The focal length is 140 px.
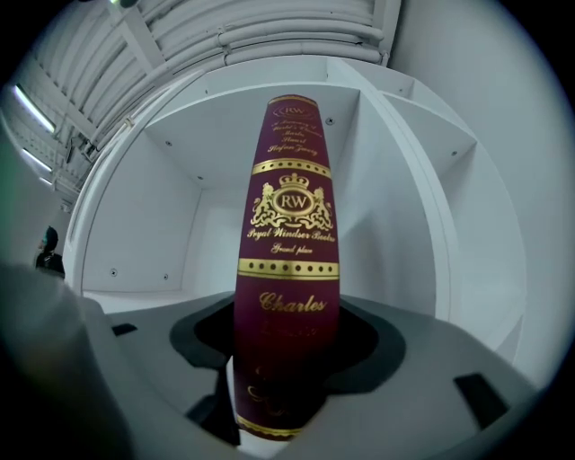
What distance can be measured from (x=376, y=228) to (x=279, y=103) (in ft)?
0.525

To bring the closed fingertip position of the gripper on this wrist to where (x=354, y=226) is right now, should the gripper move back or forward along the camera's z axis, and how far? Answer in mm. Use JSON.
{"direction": "forward", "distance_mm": 71}

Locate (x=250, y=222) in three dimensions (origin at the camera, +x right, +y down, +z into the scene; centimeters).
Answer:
(-2.4, -0.4, 8.5)

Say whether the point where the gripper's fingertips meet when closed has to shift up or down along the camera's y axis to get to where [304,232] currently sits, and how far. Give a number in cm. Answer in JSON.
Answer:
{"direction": "up", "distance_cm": 5.1}

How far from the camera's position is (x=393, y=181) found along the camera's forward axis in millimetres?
94

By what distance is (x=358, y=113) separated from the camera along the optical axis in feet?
0.449

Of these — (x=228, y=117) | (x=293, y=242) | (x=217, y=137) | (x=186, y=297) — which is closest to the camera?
(x=293, y=242)

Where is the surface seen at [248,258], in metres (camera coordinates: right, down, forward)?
(-0.024, 0.018, 0.079)

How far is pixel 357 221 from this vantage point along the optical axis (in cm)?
16.9

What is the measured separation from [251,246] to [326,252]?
0.151 ft

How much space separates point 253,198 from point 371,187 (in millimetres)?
124

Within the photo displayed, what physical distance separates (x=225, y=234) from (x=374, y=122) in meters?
0.356

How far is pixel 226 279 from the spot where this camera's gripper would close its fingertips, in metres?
0.239

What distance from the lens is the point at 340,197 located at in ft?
0.802

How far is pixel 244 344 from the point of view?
2.69 inches

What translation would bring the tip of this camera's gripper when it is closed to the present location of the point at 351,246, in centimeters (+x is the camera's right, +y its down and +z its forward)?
(9.9, -2.6, 7.7)

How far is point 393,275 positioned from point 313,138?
0.129 meters

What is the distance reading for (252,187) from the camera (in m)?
0.094

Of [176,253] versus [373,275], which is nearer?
[373,275]

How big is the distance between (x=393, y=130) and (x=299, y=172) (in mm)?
99

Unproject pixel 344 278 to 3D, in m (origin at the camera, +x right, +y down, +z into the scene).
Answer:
(0.090, 0.080, 0.200)

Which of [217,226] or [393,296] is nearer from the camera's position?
[393,296]

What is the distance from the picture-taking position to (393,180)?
0.308 feet

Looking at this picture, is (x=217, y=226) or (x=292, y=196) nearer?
(x=292, y=196)

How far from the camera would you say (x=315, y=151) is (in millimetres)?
96

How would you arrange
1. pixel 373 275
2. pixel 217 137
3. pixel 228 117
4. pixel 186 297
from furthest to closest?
pixel 186 297 > pixel 217 137 > pixel 228 117 > pixel 373 275

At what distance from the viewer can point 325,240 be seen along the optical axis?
0.269 ft
